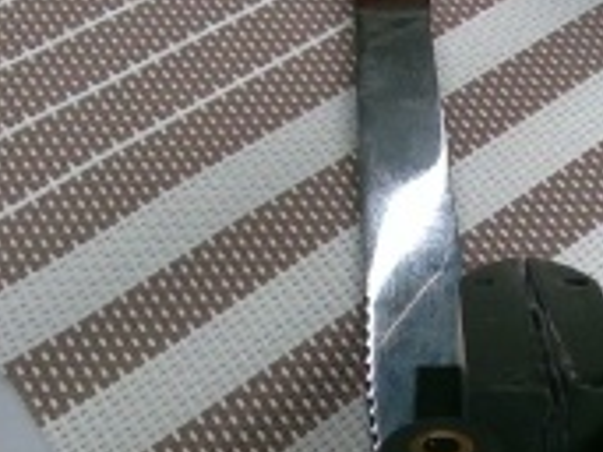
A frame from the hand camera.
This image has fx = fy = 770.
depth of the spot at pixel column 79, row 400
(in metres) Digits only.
0.117
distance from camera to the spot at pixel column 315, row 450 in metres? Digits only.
0.109
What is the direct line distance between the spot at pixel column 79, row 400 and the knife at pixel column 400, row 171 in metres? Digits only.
0.058
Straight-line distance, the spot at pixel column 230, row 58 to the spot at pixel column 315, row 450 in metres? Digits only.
0.070
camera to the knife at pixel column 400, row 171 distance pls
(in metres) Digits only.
0.123
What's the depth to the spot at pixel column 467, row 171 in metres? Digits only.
0.124
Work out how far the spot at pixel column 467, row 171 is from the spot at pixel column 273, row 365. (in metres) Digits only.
0.044
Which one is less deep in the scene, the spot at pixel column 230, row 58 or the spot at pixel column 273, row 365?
spot at pixel column 273, row 365
